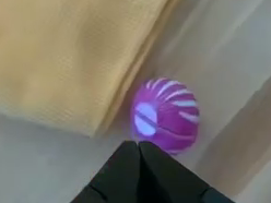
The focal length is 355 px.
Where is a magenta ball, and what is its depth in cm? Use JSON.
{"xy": [165, 113], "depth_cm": 24.4}
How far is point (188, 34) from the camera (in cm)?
25.6
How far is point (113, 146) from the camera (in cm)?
27.2
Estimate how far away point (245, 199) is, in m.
0.258
